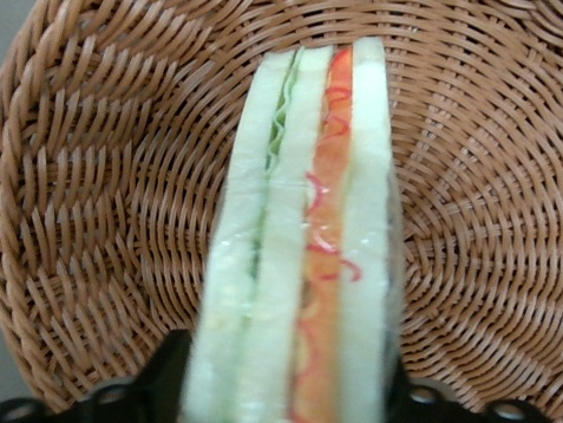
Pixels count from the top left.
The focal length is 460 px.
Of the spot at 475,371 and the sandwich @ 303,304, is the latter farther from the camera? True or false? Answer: false
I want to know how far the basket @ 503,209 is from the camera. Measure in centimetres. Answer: 19
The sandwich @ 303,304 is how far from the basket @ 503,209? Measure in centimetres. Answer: 12
